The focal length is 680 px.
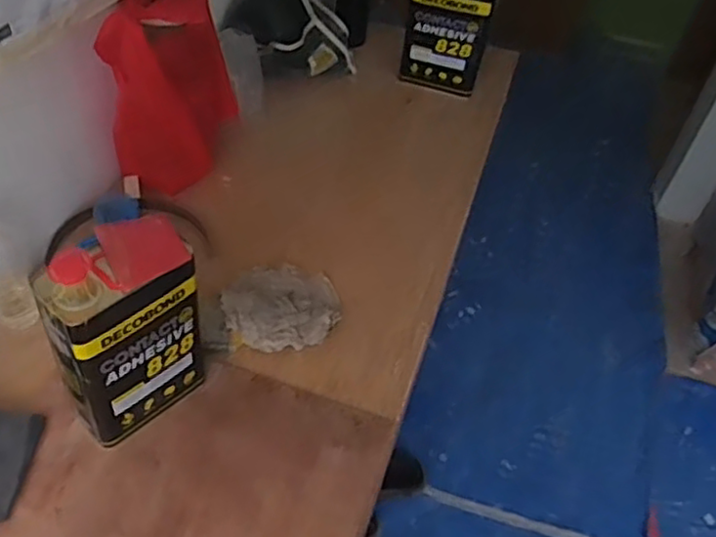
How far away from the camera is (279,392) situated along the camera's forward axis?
0.91 metres

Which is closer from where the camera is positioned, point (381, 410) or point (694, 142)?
point (381, 410)

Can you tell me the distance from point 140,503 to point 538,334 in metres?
1.25

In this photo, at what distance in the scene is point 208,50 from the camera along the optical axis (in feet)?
3.66

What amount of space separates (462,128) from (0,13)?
90.6cm

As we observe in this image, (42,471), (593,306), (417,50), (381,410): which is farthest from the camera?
(593,306)

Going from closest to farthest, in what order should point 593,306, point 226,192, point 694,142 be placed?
point 226,192 < point 593,306 < point 694,142

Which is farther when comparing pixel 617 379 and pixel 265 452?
pixel 617 379

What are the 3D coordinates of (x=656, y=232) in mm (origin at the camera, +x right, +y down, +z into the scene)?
(934, -113, 2265)

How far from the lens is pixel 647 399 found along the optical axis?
1686mm

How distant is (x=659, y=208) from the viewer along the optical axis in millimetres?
2258

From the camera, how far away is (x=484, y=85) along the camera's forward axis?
4.954 ft

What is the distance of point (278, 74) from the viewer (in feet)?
4.68

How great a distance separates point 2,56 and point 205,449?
0.55 metres

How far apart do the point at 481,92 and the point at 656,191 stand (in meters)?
1.05

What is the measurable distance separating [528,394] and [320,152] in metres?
0.78

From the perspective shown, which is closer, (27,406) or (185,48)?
(27,406)

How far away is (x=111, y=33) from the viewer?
34.65 inches

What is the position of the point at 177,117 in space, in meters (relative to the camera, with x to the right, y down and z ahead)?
(-0.284, -0.236, 1.044)

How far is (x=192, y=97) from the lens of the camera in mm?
1124

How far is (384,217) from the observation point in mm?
1216

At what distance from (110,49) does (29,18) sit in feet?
0.37

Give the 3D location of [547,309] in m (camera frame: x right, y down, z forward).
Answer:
(0.498, 0.108, 1.880)
